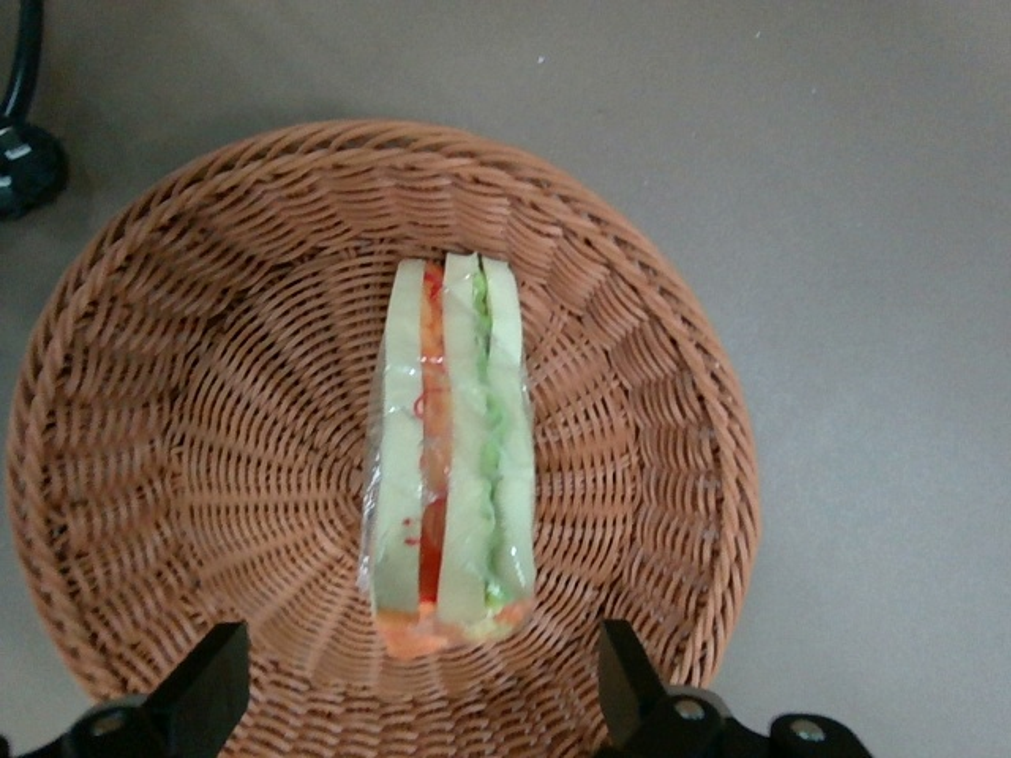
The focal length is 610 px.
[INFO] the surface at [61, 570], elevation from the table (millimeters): 61
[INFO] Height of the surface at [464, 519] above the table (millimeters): 80
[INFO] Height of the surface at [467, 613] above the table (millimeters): 83
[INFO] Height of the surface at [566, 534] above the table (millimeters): 21
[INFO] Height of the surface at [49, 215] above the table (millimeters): 0
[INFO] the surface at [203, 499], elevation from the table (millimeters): 26
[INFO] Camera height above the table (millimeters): 281
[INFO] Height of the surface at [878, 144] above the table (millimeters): 0
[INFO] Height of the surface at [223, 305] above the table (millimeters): 23
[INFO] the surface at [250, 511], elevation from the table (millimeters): 23
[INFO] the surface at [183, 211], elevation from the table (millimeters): 58
